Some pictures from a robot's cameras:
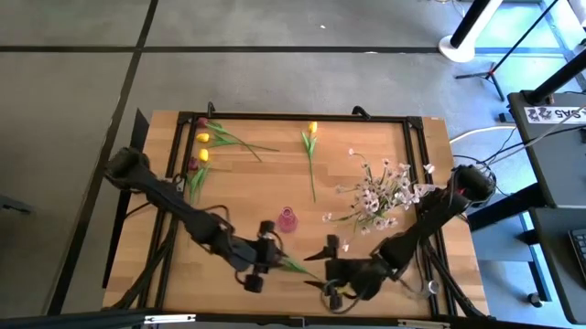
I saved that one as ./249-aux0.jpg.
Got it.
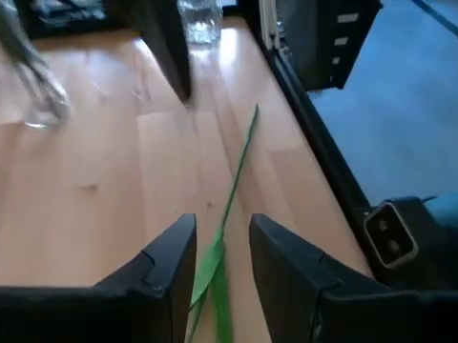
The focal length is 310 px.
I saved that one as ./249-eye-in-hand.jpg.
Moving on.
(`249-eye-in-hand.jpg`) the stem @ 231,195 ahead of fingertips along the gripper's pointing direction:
190mm
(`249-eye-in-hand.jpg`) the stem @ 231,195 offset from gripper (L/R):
25mm right
